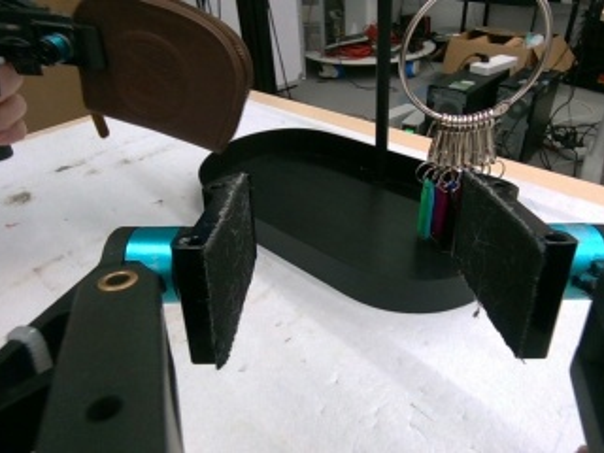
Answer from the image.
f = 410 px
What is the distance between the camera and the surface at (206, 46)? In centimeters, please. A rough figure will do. approximately 24 centimetres
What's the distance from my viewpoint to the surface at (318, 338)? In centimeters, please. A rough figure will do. approximately 26 centimetres
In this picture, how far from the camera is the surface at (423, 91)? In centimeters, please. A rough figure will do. approximately 245 centimetres
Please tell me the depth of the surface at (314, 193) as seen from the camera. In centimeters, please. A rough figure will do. approximately 40 centimetres
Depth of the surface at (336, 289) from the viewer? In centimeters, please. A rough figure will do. approximately 29 centimetres
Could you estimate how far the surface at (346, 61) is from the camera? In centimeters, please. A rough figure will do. approximately 273 centimetres
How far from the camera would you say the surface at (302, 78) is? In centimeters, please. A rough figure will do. approximately 275 centimetres
